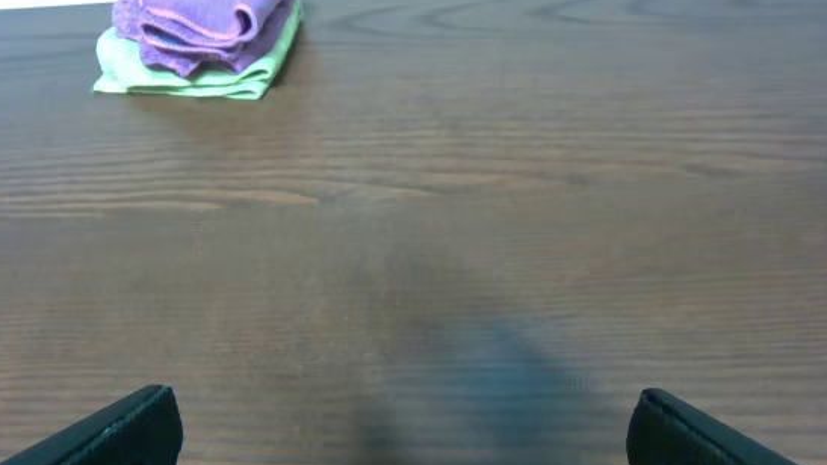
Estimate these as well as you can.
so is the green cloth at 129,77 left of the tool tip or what Yes.
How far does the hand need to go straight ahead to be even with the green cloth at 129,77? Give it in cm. 34.8 cm.
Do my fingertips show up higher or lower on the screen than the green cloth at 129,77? Lower.
